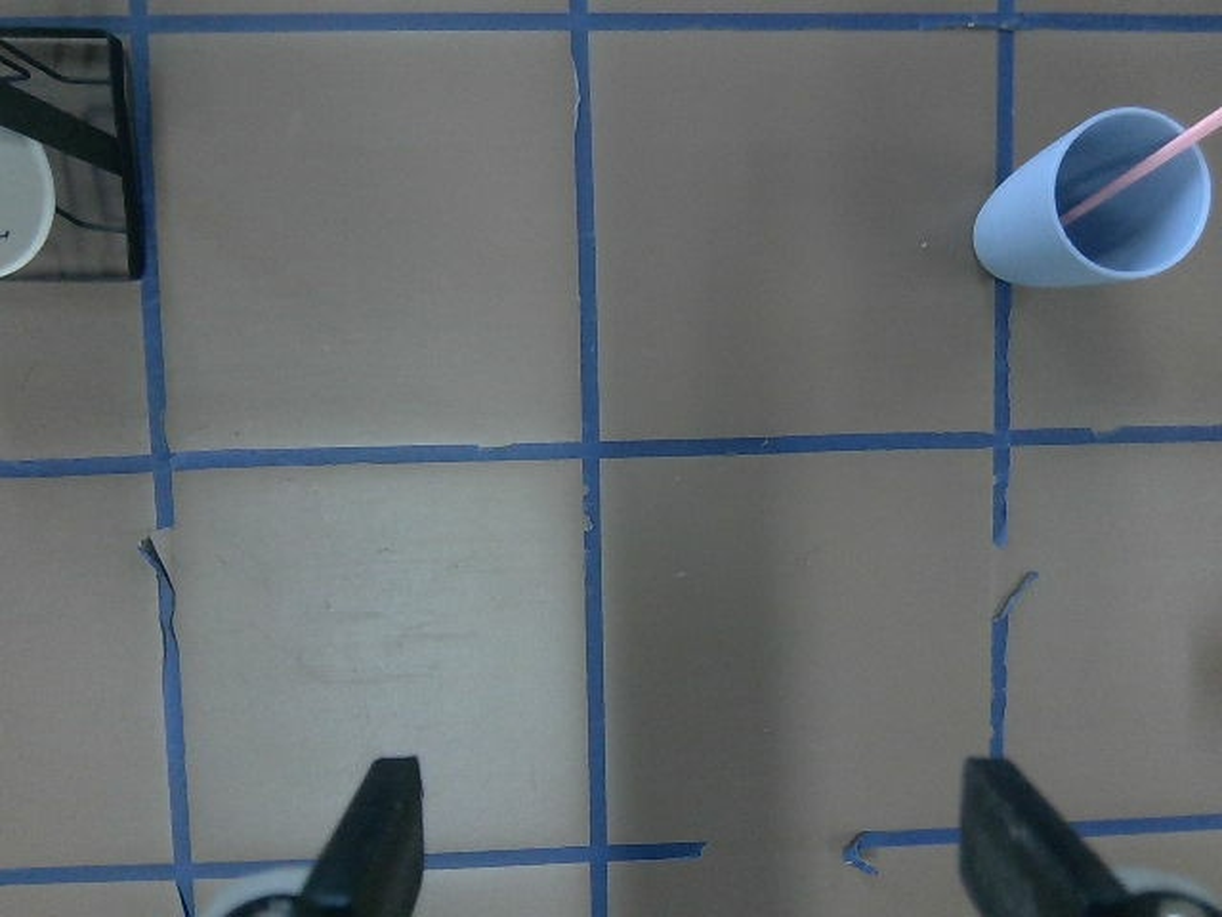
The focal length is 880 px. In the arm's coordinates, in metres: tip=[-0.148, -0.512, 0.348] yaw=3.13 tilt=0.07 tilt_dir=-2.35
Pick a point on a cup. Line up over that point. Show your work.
Cup: at (1093, 195)
Where the gripper would land: (610, 525)
Gap right in the picture ≈ 0.257 m
Gap up in the picture ≈ 0.178 m
Picture right, in the arm's axes = (cos(yaw), sin(yaw)) = (cos(3.13), sin(3.13)) = (-1.000, 0.012)
Picture up, in the arm's axes = (-sin(yaw), cos(yaw)) = (-0.012, -1.000)
Move = gap right × picture right + gap up × picture up = 0.257 × (-1.000, 0.012) + 0.178 × (-0.012, -1.000) = (-0.259, -0.175) m
New position = tip + move = (-0.148, -0.512) + (-0.259, -0.175) = (-0.407, -0.687) m
Length of the move = √((-0.259)² + (-0.175)²) = 0.313 m
Lined up already (within 0.02 m)? 0.313 ≥ 0.02, so no
